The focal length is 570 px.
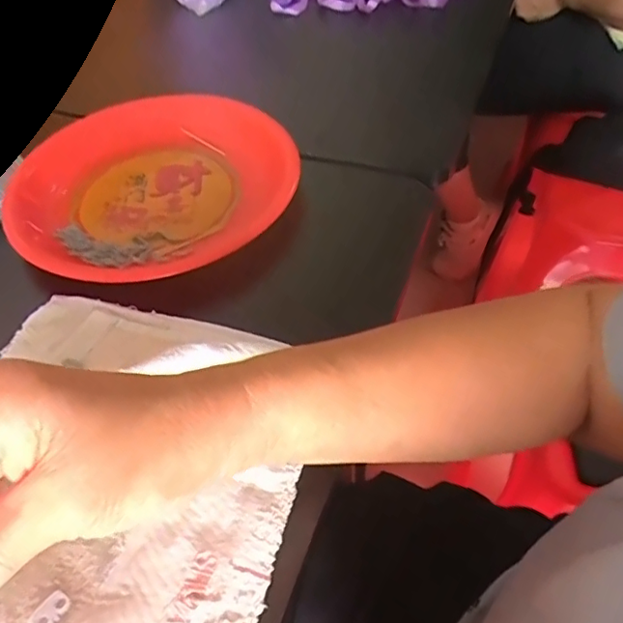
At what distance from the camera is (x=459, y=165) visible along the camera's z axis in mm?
1213

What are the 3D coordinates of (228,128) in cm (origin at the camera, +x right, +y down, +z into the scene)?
(-7.4, -16.2, 50.4)

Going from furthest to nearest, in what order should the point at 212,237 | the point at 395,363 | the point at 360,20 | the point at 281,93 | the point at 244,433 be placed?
the point at 281,93
the point at 360,20
the point at 212,237
the point at 395,363
the point at 244,433

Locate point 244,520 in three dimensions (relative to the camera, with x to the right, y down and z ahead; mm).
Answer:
(-34, 105, 284)

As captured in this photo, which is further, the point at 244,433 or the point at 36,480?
the point at 244,433

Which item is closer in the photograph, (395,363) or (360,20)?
(395,363)

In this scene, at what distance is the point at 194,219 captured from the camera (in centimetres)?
44.6

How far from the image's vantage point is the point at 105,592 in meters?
0.269

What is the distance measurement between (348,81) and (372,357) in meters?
0.592

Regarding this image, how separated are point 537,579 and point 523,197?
829mm

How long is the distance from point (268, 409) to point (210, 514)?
10.1cm

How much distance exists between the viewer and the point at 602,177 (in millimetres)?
883

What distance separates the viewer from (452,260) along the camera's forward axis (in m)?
1.354

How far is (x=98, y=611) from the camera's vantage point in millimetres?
264

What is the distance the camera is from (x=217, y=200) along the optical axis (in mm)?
460

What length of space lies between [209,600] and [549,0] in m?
1.055

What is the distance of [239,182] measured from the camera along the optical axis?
18.83 inches

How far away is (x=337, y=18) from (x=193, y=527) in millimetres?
617

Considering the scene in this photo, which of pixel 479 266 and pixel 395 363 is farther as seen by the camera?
pixel 479 266

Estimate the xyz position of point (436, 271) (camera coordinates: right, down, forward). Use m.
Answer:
(0.304, -0.096, 1.391)

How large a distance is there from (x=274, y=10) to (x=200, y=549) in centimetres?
61.8

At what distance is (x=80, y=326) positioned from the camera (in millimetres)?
374

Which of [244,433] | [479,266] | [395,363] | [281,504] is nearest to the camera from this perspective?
[244,433]
